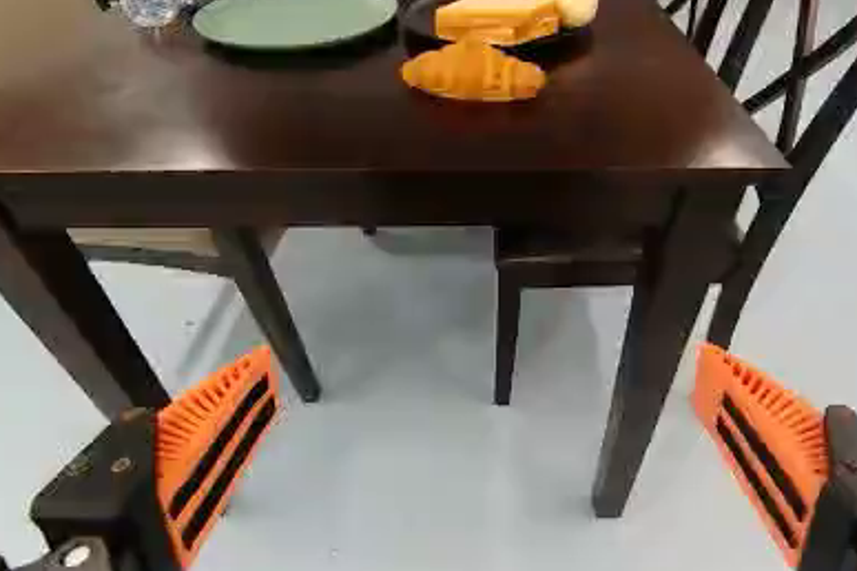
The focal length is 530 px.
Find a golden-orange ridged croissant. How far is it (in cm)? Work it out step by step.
Pixel: (468, 69)
Edge pixels: (401, 70), (543, 70)
Size in pixels = 543 - 401 = 142 px
Actual size ≈ 13.9 cm
Depth = focal length · actual size / size in pixels = 530 · 13.9 / 142 = 51.9 cm
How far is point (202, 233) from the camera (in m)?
0.791
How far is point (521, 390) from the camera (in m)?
1.051
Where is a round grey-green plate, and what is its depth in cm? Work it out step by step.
Pixel: (280, 14)
Edge pixels: (195, 16), (393, 16)
Size in pixels = 393 - 195 = 198 px
Actual size ≈ 24.6 cm
Depth = focal length · actual size / size in pixels = 530 · 24.6 / 198 = 65.8 cm
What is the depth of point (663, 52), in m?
0.607
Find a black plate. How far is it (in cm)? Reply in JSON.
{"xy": [417, 23], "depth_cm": 64.5}
